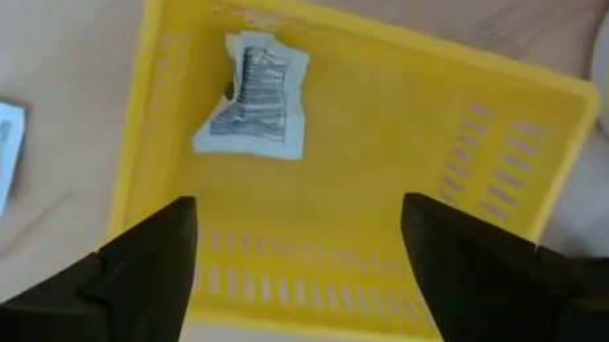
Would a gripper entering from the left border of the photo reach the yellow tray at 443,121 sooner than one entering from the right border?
no
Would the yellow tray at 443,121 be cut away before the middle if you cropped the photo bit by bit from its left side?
no
